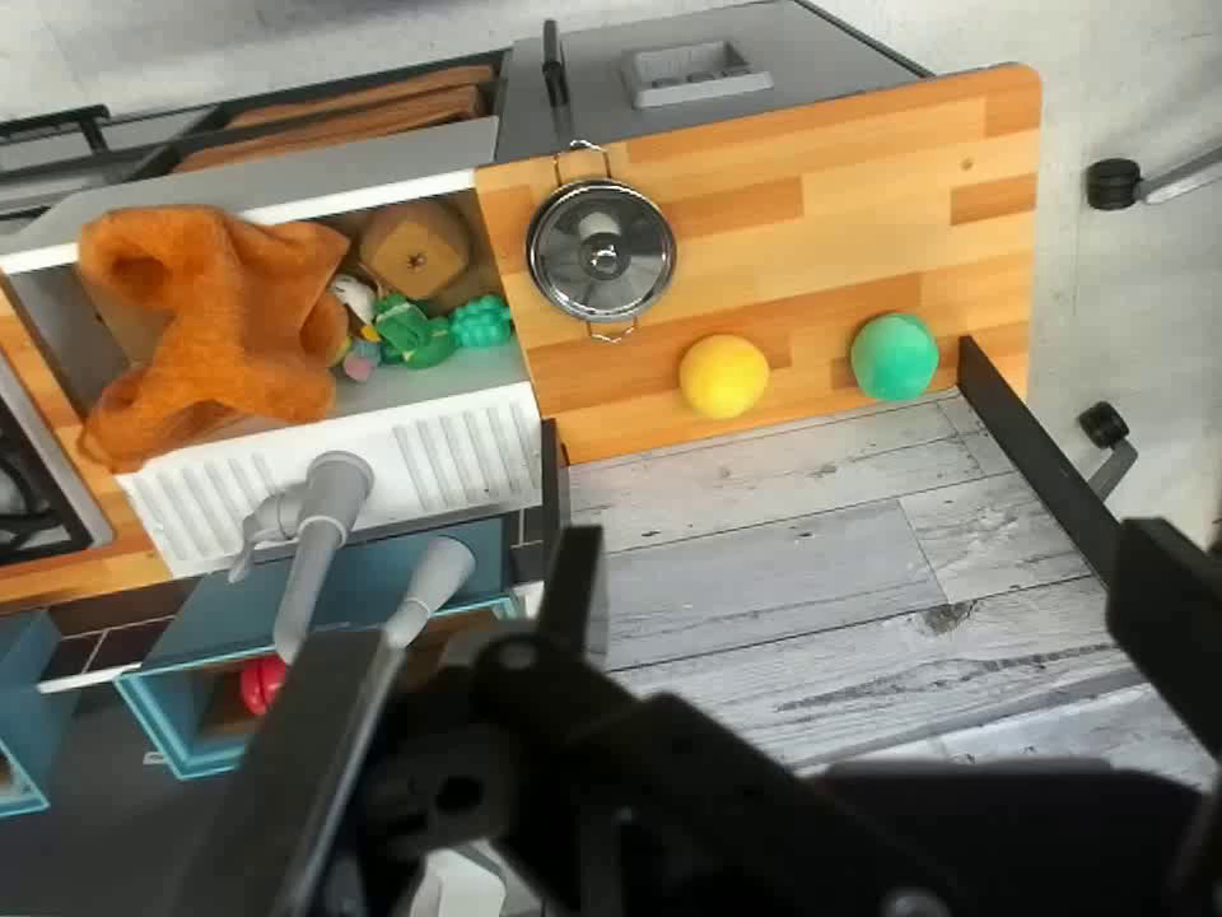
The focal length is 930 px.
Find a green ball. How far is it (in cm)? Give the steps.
Position in the image: (896, 348)
Edge pixels: (850, 357), (938, 357)
Apparent size = 938 - 850 = 88 px
Actual size ≈ 6.4 cm
Distance = focal length · actual size / apparent size = 930 · 6.4 / 88 = 67.6 cm
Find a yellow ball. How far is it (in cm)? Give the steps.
Position in the image: (721, 367)
Edge pixels: (680, 376), (768, 376)
Apparent size = 768 - 680 = 88 px
Actual size ≈ 6.7 cm
Distance = focal length · actual size / apparent size = 930 · 6.7 / 88 = 70.8 cm
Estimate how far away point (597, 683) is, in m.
0.106
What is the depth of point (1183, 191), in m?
1.236
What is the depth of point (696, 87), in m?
0.688
